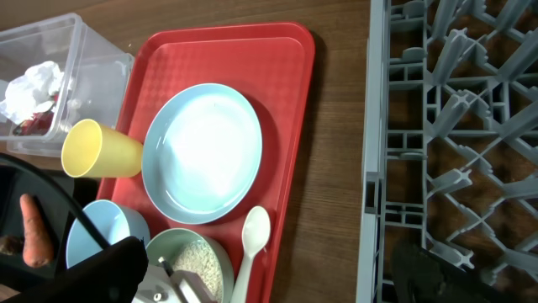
Prompt: How far should the jaws open to grab the cup at column 102, row 154?
A: 12.8in
B: 5.8in
C: 2.7in
D: 1.2in
Response: C

Prompt: Does the plate at column 203, row 144 or the dishwasher rack at column 505, row 118 sit farther from the camera?
A: the plate
B: the dishwasher rack
Response: A

Prompt: Range to the red tray at column 253, row 57?
A: 14.7in
B: 25.4in
Response: A

